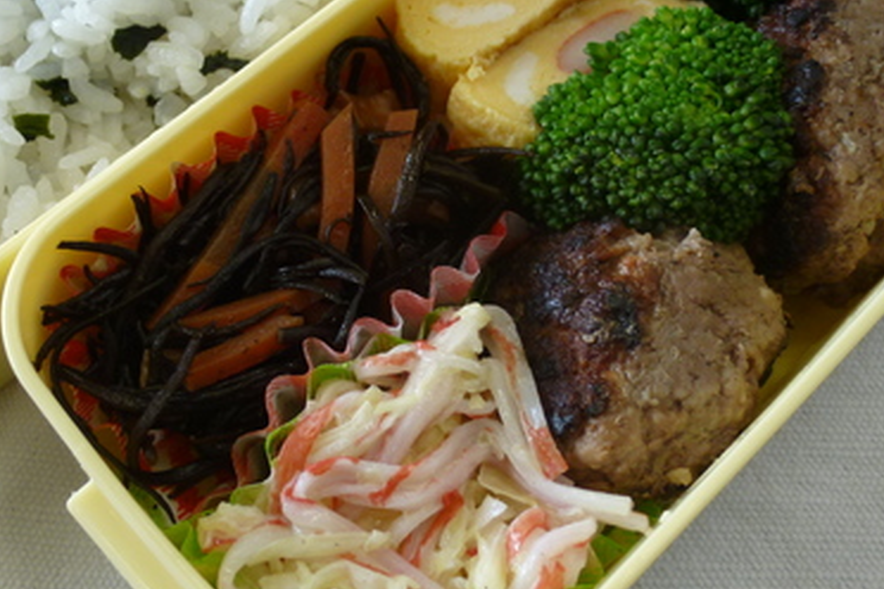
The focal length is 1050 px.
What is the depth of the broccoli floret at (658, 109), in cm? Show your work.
Endpoints: (521, 160), (793, 160)
Physical size ≈ 4.7 cm
Size in pixels = 793 − 521 = 272 px
Depth = focal length × physical size / size in pixels = 1050 × 4.7 / 272 = 18.1 cm
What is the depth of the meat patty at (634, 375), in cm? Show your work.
Endpoints: (485, 299), (782, 301)
Physical size ≈ 4.7 cm
Size in pixels = √((782 − 485)² + (301 − 299)²) = 297 px
Depth = focal length × physical size / size in pixels = 1050 × 4.7 / 297 = 16.6 cm
